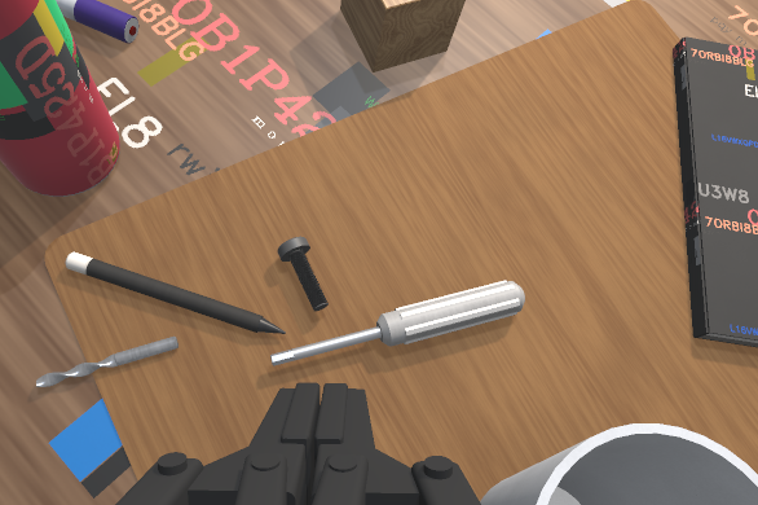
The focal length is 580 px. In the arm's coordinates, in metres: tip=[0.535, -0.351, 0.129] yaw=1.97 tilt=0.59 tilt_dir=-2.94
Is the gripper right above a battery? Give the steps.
Battery: at (95, 13)
Where the gripper would land: (304, 458)
Error right in the picture ≈ -0.119 m
Error up in the picture ≈ 0.220 m
Picture right, in the arm's axes = (cos(yaw), sin(yaw)) = (cos(1.97), sin(1.97)) = (-0.389, 0.921)
Picture up, in the arm's axes = (-sin(yaw), cos(yaw)) = (-0.921, -0.389)
Move = error right × picture right + error up × picture up = -0.119 × (-0.389, 0.921) + 0.220 × (-0.921, -0.389) = (-0.156, -0.195) m
New position = tip + move = (0.535, -0.351) + (-0.156, -0.195) = (0.379, -0.546) m
Length of the move = √((-0.156)² + (-0.195)²) = 0.250 m
Lined up (within 0.02 m)? 0.250 ≥ 0.02, so no
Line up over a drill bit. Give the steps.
Drill bit: at (111, 361)
Where the gripper would land: (304, 458)
Error right in the picture ≈ -0.086 m
Error up in the picture ≈ 0.038 m
Picture right, in the arm's axes = (cos(yaw), sin(yaw)) = (cos(1.97), sin(1.97)) = (-0.389, 0.921)
Picture up, in the arm's axes = (-sin(yaw), cos(yaw)) = (-0.921, -0.389)
Move = error right × picture right + error up × picture up = -0.086 × (-0.389, 0.921) + 0.038 × (-0.921, -0.389) = (-0.002, -0.094) m
New position = tip + move = (0.535, -0.351) + (-0.002, -0.094) = (0.533, -0.445) m
Length of the move = √((-0.002)² + (-0.094)²) = 0.094 m
Lined up before the move (within 0.02 m)? 0.094 ≥ 0.02, so no
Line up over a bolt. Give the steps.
Bolt: at (303, 269)
Where the gripper would land: (304, 458)
Error right in the picture ≈ -0.004 m
Error up in the picture ≈ 0.084 m
Picture right, in the arm's axes = (cos(yaw), sin(yaw)) = (cos(1.97), sin(1.97)) = (-0.389, 0.921)
Picture up, in the arm's axes = (-sin(yaw), cos(yaw)) = (-0.921, -0.389)
Move = error right × picture right + error up × picture up = -0.004 × (-0.389, 0.921) + 0.084 × (-0.921, -0.389) = (-0.076, -0.036) m
New position = tip + move = (0.535, -0.351) + (-0.076, -0.036) = (0.459, -0.387) m
Length of the move = √((-0.076)² + (-0.036)²) = 0.084 m
Lined up before the move (within 0.02 m)? 0.084 ≥ 0.02, so no
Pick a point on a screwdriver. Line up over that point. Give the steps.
Screwdriver: at (426, 320)
Where the gripper would land: (304, 458)
Error right in the picture ≈ 0.053 m
Error up in the picture ≈ 0.060 m
Picture right, in the arm's axes = (cos(yaw), sin(yaw)) = (cos(1.97), sin(1.97)) = (-0.389, 0.921)
Picture up, in the arm's axes = (-sin(yaw), cos(yaw)) = (-0.921, -0.389)
Move = error right × picture right + error up × picture up = 0.053 × (-0.389, 0.921) + 0.060 × (-0.921, -0.389) = (-0.076, 0.025) m
New position = tip + move = (0.535, -0.351) + (-0.076, 0.025) = (0.459, -0.326) m
Length of the move = √((-0.076)² + 0.025²) = 0.080 m
Lined up before the move (within 0.02 m)? 0.080 ≥ 0.02, so no
